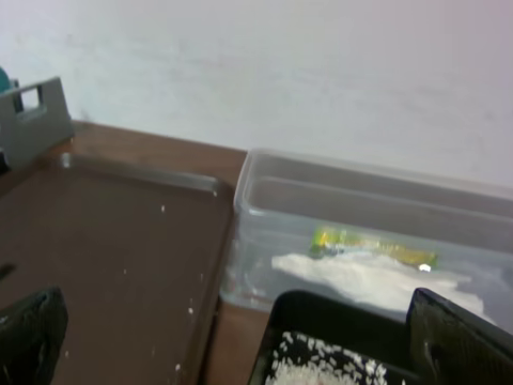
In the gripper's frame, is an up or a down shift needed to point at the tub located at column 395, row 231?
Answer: Down
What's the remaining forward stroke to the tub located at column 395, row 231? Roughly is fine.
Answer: 27 centimeters
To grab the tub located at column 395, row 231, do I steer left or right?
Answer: Right
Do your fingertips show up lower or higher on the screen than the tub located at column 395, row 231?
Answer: Lower
